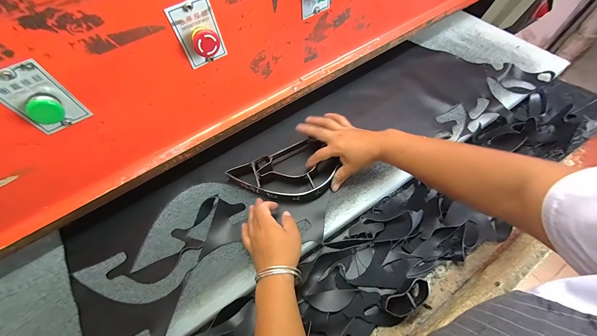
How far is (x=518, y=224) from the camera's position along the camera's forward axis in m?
0.321

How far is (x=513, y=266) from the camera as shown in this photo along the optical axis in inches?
15.21

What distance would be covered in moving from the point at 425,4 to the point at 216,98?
0.687 m

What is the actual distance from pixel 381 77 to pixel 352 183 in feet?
1.036

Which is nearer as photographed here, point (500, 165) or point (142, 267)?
point (500, 165)

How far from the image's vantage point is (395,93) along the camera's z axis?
604 millimetres

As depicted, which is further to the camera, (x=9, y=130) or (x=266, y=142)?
(x=266, y=142)

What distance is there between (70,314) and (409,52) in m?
0.914

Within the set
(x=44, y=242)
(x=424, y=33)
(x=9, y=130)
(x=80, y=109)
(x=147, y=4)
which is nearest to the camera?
(x=147, y=4)

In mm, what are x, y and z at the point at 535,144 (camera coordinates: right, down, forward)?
(501, -50, 531)

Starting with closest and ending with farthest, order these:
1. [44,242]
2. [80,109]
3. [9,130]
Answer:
[80,109], [9,130], [44,242]

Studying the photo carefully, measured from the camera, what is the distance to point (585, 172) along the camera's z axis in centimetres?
26.0

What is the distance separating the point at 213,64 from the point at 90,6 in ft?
0.522

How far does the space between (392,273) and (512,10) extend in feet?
3.112

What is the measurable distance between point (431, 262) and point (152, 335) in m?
0.455

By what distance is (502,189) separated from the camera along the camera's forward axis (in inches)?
12.58

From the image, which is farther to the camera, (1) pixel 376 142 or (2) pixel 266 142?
(2) pixel 266 142

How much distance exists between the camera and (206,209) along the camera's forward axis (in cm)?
47.4

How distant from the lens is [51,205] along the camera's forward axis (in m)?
0.422

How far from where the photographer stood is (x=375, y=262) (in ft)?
1.441

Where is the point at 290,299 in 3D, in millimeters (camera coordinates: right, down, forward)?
(-10, 172, 328)

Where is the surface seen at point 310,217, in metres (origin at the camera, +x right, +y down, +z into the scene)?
(0.023, 0.091, 0.461)

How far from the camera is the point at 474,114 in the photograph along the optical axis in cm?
55.5
